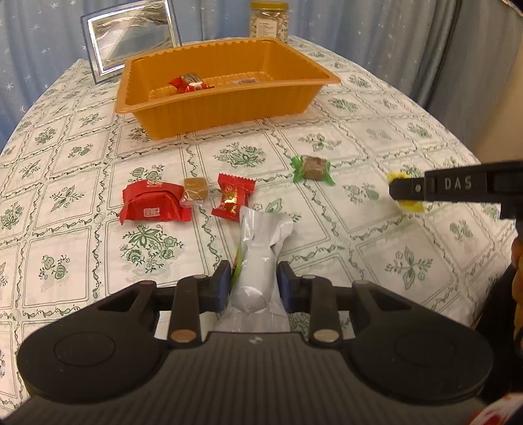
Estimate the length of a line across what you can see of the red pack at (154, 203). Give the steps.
Actual size: about 3.3 cm
Edge pixels: (153, 181), (155, 221)
Size in the image = sqrt((155 - 153)^2 + (221 - 181)^2) = 40 px
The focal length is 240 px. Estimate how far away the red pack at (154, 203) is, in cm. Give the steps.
Distance from the camera = focal length * actual size / size in the image = 240 * 3.3 / 40 = 19.8 cm
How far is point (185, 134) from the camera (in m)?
0.28
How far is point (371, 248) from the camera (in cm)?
18.6
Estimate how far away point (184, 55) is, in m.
0.34
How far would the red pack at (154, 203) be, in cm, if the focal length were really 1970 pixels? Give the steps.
Distance from the camera = focal length * actual size / size in the image = 1970 * 3.3 / 40 = 162.5 cm
